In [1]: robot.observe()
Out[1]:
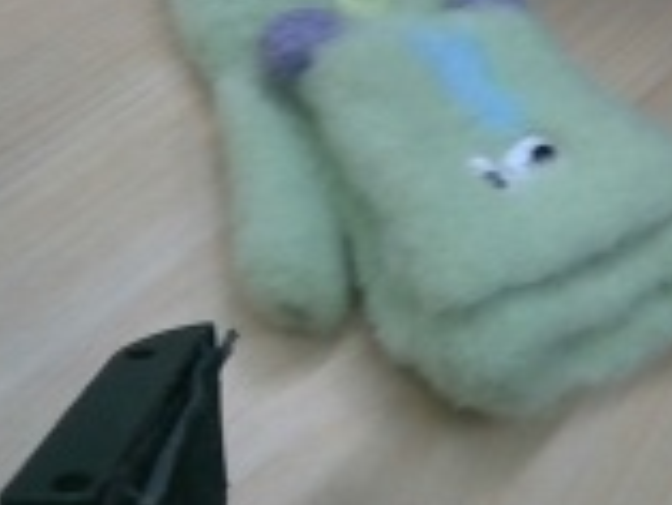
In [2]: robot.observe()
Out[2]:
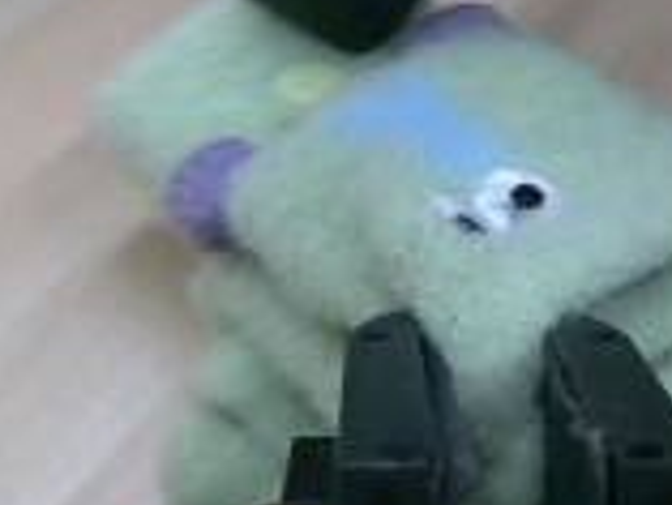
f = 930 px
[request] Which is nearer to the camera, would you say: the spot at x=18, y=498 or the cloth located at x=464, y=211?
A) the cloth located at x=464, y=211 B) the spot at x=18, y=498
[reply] A
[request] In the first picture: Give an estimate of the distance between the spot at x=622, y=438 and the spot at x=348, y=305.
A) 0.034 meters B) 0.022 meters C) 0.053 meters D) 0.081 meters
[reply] C
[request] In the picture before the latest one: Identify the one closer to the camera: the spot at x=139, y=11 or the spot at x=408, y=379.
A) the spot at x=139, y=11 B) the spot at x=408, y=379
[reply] B
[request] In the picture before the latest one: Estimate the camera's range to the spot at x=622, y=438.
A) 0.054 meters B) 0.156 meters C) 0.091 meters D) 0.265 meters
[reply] B
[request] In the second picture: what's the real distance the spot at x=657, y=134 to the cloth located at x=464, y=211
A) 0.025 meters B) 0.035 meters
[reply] A
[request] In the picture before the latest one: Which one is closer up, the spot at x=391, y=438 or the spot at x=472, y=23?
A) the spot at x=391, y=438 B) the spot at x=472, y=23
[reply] A
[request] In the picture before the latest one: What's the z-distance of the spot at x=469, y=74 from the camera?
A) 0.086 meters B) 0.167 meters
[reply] B
